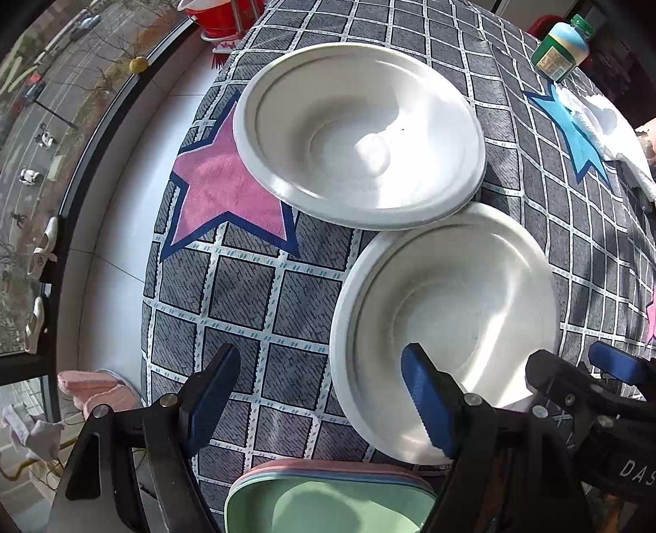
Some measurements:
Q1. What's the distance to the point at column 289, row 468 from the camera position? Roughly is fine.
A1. 0.12 m.

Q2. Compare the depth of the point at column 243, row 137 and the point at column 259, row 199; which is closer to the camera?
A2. The point at column 243, row 137.

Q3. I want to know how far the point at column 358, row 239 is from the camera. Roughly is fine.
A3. 0.16 m.

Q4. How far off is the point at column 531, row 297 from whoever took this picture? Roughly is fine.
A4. 0.12 m.

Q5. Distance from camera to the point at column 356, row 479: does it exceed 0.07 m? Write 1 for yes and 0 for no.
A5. 1

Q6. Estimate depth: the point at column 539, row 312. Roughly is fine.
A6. 0.12 m.

